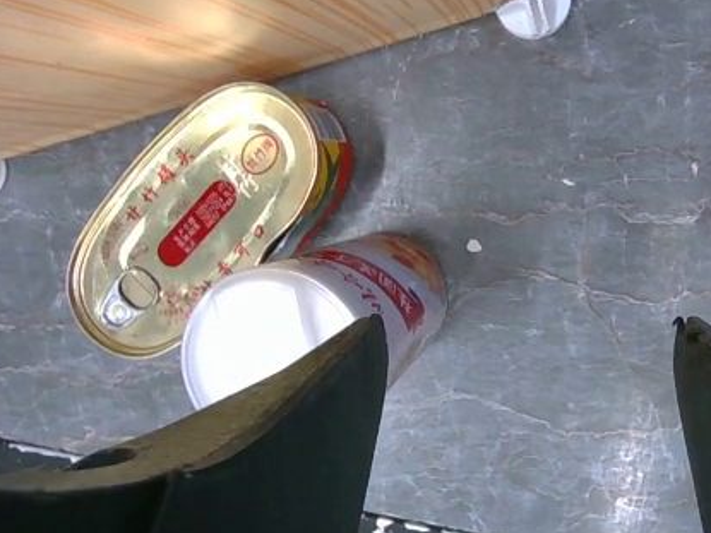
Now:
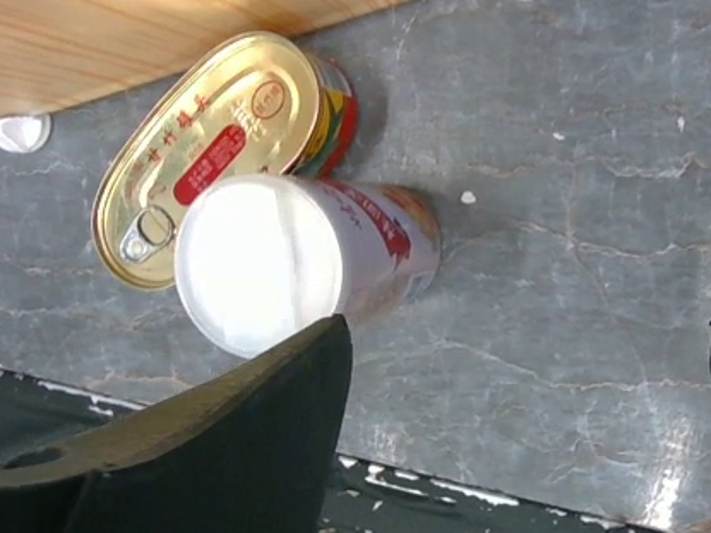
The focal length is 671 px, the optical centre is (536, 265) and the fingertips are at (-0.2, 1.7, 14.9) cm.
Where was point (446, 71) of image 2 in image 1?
[447, 113]
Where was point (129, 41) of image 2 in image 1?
[100, 95]
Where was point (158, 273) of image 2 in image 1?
[145, 339]
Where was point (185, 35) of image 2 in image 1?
[162, 85]
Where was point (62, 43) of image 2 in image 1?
[27, 103]
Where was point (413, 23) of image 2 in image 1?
[410, 62]
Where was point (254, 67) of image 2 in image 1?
[242, 120]
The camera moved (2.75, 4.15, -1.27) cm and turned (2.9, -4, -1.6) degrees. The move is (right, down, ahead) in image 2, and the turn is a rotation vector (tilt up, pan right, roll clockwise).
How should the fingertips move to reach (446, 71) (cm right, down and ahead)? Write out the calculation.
In image 1: (447, 113)
Lens distortion: small
Corrected for the turn = (447, 113) rotated by (-2.9, 4, 1.6) degrees = (499, 147)
Disparity in y = 147 − 71 = 76 px
Pixels from centre = 147 − 265 = -118 px
Depth = (focal length × move down − pixels from centre × move ahead) ÷ disparity = (671 × 4.15 − (-118) × (-1.27)) ÷ 76 = (2784.65 − 149.86) ÷ 76 = 2634.79 ÷ 76 = 34.7 cm
Right of the camera = (x − centre x) × depth ÷ focal length = (446 − 536) × 34.7 ÷ 671 = -4.7 cm
Down from the camera = (y − centre y) × depth ÷ focal length = (71 − 265) × 34.7 ÷ 671 = -10.0 cm
From the fingertips = (right, down, depth) − fingertips = (-4.7, -10.0, 34.7) − (-0.2, 1.7, 14.9) = (-4.5, -11.7, 19.8) cm
If I closed now, would that point be between the fingertips? no
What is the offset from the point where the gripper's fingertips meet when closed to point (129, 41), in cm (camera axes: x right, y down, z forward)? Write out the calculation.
In image 1: (100, 95)
Lens distortion: small
Corrected for the turn = (100, 95) rotated by (-2.9, 4, 1.6) degrees = (172, 126)
Disparity in y = 126 − 41 = 85 px
Pixels from centre = 126 − 265 = -139 px
Depth = (focal length × move down − pixels from centre × move ahead) ÷ disparity = (671 × 4.15 − (-139) × (-1.27)) ÷ 85 = (2784.65 − 176.53) ÷ 85 = 2608.12 ÷ 85 = 30.7 cm
Right of the camera ≈ -18.9 cm
Down from the camera ≈ -10.3 cm
From the fingertips = (right, down, depth) − fingertips = (-18.9, -10.3, 30.7) − (-0.2, 1.7, 14.9) = (-18.7, -12.0, 15.8) cm
If I closed now, would that point be between the fingertips? no
